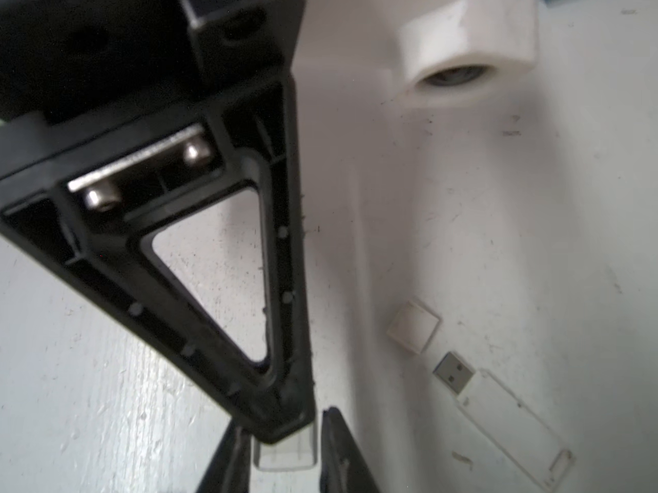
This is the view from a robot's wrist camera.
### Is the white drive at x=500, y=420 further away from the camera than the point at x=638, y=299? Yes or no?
no

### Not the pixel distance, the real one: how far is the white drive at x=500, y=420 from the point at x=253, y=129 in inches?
about 5.9 inches

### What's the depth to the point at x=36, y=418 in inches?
about 5.9 inches

